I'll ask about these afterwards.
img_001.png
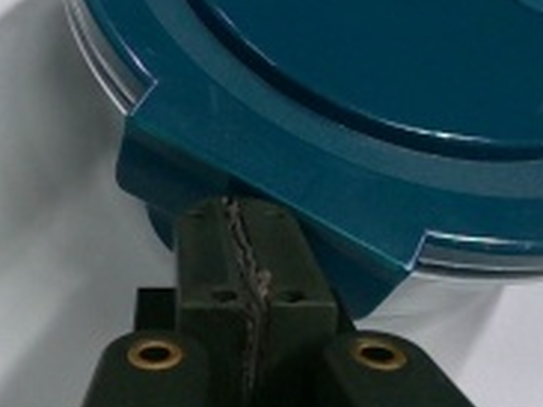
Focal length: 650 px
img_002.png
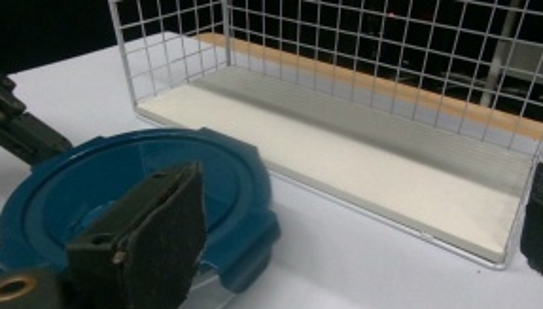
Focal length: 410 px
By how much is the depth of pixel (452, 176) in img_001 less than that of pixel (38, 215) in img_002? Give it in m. 0.140m
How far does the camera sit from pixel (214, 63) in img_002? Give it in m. 0.590m
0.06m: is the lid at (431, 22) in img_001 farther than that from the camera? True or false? true
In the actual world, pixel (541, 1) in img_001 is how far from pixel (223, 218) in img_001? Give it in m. 0.082m
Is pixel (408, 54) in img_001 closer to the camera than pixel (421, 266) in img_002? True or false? true
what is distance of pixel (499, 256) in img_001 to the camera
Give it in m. 0.097m
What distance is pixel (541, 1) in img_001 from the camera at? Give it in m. 0.131m
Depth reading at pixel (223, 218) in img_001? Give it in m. 0.087m
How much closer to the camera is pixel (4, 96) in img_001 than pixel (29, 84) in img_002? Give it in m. 0.370m
